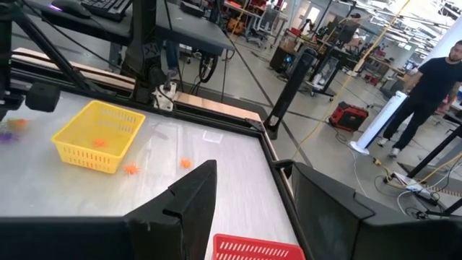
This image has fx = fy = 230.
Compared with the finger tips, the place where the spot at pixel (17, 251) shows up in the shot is lower.
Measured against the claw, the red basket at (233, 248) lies left.
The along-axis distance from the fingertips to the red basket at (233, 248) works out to 17 cm.
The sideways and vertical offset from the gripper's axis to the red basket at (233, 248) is 1 cm to the left and 24 cm down.
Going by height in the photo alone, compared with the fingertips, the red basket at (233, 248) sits lower.
